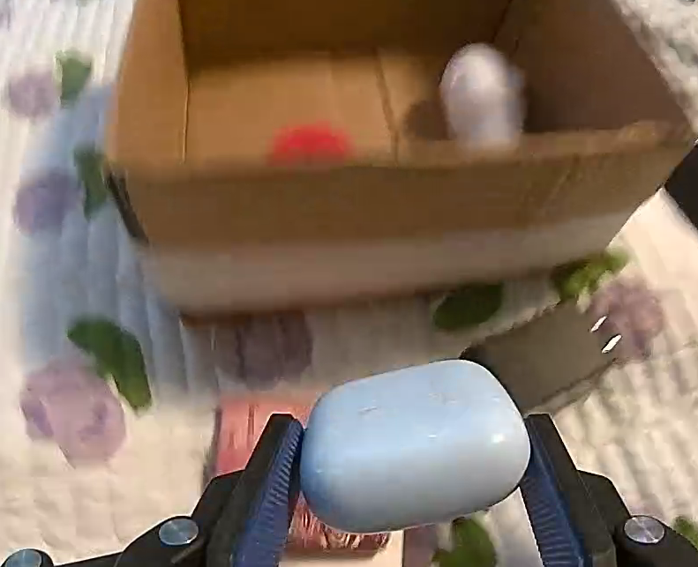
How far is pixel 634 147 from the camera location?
0.167 metres

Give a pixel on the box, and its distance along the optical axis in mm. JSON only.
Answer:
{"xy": [393, 180], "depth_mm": 158}

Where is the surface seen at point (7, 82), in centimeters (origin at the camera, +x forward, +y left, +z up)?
(28.8, 22.8, 13.0)

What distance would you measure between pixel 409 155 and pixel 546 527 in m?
0.106

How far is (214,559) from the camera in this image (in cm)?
7.2

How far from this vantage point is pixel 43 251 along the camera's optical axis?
0.231 m

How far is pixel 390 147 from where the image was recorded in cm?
29.4

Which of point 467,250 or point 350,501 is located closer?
point 350,501

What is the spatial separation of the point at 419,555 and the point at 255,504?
15.2 cm

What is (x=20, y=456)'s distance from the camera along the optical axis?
16.9 cm

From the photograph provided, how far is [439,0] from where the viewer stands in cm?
29.9

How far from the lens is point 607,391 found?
24.4 cm

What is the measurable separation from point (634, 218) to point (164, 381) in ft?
0.855

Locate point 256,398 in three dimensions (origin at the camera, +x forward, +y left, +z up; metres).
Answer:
(0.228, 0.040, -0.049)

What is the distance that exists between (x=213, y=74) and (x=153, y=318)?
0.162 m

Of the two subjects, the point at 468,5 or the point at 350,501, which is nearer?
the point at 350,501

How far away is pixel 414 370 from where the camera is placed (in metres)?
0.121
